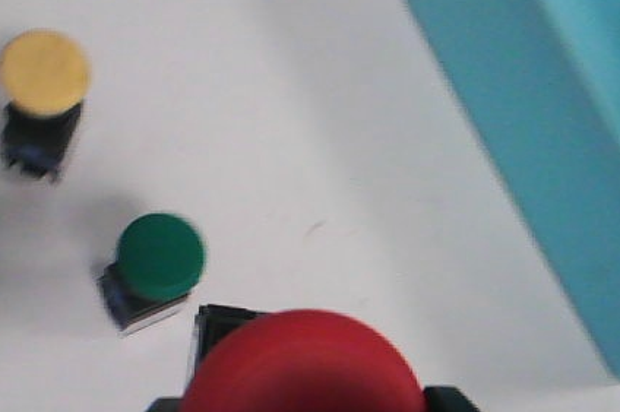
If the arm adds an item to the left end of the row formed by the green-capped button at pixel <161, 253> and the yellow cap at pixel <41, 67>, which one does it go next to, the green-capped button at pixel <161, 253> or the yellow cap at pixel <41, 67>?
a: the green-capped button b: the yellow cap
b: the yellow cap
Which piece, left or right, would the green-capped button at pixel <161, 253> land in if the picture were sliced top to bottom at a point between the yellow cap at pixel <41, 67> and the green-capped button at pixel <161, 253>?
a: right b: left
a: right
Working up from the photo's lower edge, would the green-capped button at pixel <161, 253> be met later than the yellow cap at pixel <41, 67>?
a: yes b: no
b: no
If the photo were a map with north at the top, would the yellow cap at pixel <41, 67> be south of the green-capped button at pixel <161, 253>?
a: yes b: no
b: no
